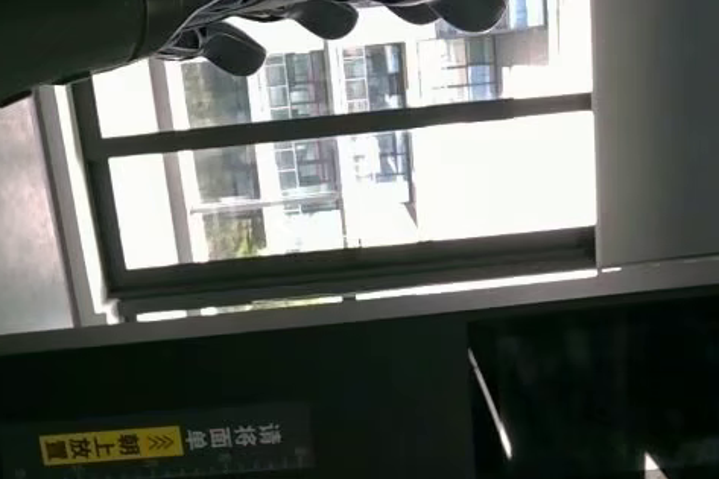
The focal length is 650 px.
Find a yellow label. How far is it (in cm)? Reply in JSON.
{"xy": [82, 447], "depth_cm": 41.3}
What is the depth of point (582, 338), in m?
0.40
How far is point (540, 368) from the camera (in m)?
0.40
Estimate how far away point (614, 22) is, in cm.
209.2
